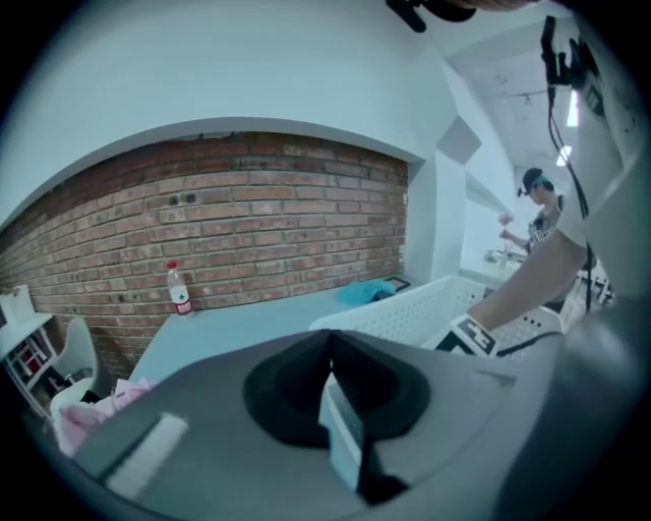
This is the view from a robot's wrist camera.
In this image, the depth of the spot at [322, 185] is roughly 0.626 m.
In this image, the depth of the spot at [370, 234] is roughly 0.775 m.
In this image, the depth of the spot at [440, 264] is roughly 0.781 m.
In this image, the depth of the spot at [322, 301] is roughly 0.632 m.
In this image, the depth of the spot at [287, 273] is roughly 0.638 m.
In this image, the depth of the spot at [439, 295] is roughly 0.290 m.
